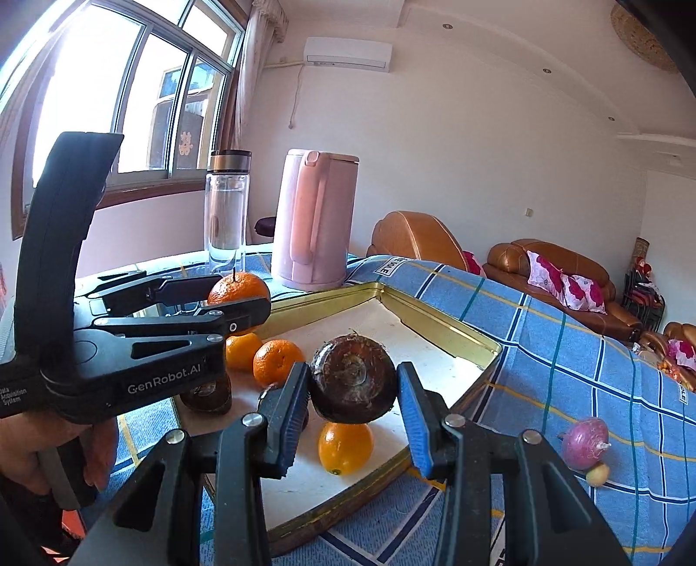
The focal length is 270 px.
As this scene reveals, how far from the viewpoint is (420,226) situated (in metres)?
1.34

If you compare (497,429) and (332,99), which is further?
(332,99)

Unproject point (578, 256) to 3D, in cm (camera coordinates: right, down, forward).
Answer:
(255.6, -48.5, 216.7)

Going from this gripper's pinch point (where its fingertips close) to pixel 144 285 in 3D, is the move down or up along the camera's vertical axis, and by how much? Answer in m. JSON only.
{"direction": "up", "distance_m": 0.046}

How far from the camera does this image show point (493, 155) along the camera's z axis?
2.07 m

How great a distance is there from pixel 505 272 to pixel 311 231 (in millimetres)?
2339

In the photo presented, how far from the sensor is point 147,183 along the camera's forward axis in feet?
3.46

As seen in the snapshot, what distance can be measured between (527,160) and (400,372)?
302.5 centimetres

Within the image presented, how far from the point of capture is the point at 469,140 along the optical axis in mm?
2031

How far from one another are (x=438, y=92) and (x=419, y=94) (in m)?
0.19

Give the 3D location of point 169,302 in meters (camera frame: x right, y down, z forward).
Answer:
(-0.124, 0.002, 0.152)

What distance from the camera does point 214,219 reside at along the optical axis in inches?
12.67

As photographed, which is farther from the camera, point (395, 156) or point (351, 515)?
point (395, 156)

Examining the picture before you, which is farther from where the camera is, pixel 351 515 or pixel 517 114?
pixel 517 114

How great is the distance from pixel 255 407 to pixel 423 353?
0.20 m

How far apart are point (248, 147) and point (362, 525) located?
8.949 ft

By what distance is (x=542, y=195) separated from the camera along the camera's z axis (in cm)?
216.6

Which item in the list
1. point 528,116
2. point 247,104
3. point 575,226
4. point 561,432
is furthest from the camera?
point 575,226

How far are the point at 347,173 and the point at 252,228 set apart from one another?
224.7 cm

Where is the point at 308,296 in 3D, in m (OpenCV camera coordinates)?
(-0.048, -0.003, 0.298)

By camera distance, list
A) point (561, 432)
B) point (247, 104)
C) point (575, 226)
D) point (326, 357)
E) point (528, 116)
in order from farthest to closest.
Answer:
point (575, 226), point (528, 116), point (247, 104), point (561, 432), point (326, 357)

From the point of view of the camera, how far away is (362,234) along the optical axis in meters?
2.46

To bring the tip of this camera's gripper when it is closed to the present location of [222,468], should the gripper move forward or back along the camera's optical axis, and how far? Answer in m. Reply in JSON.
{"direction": "back", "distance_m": 0.077}

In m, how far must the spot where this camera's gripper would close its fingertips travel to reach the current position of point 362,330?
0.19

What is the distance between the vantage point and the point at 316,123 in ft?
6.67

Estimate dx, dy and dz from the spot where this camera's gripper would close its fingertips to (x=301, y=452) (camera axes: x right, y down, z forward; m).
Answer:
(-0.035, 0.070, 0.033)

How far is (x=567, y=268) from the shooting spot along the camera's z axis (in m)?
2.12
